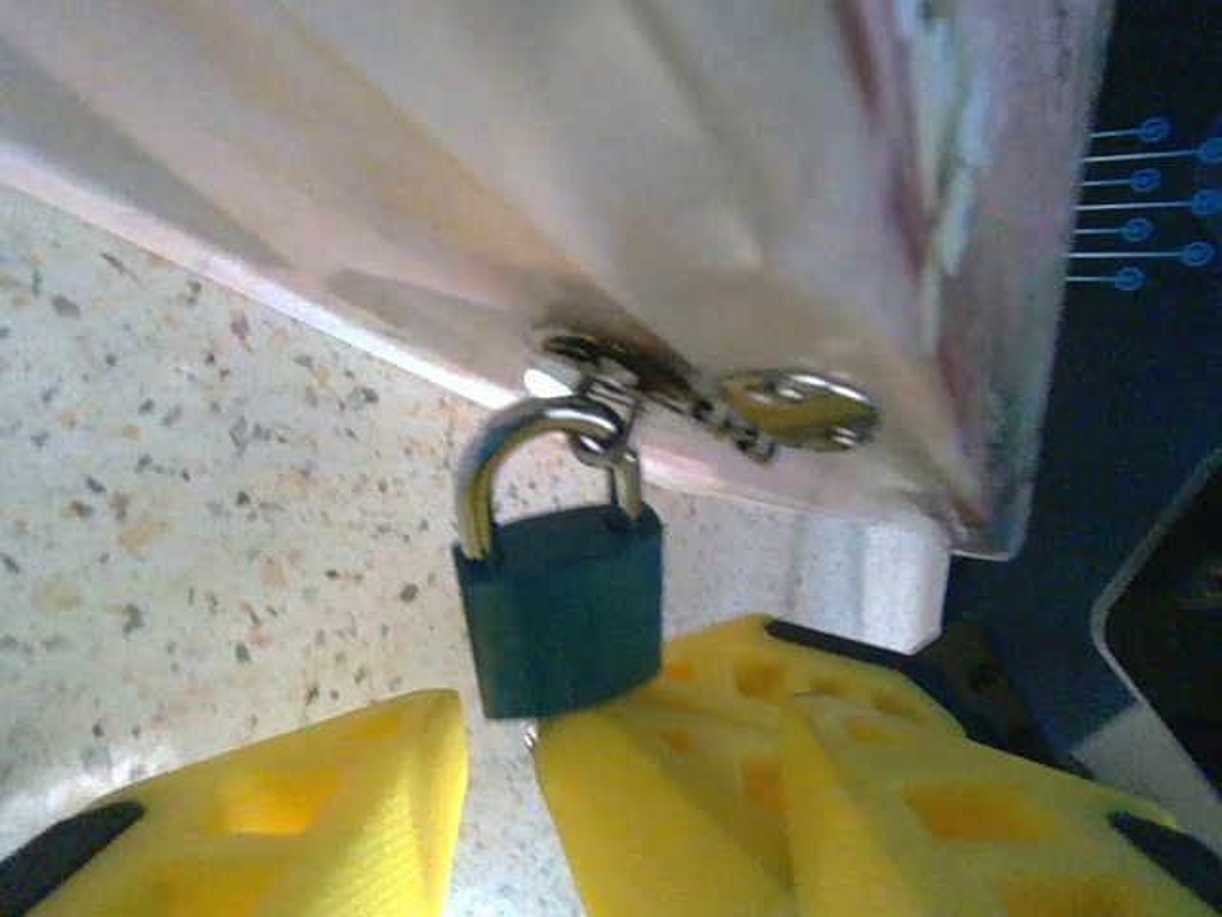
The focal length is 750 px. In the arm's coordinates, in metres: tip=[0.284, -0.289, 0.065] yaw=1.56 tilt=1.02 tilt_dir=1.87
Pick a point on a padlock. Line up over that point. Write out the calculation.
Padlock: pixel (558, 616)
Going straight down, the gripper lands at: (590, 719)
Gap right in the picture ≈ -0.007 m
Gap up in the picture ≈ 0.017 m
Picture right, in the arm's axes = (cos(yaw), sin(yaw)) = (cos(1.56), sin(1.56)) = (0.011, 1.000)
Picture up, in the arm's axes = (-sin(yaw), cos(yaw)) = (-1.000, 0.011)
Move = gap right * picture right + gap up * picture up = -0.007 * (0.011, 1.000) + 0.017 * (-1.000, 0.011) = (-0.017, -0.007) m
New position = tip + move = (0.284, -0.289) + (-0.017, -0.007) = (0.267, -0.296) m
Distance to move = sqrt((-0.017)^2 + (-0.007)^2) = 0.018 m
Lined up already (within 0.02 m)? 0.018 < 0.02, so yes
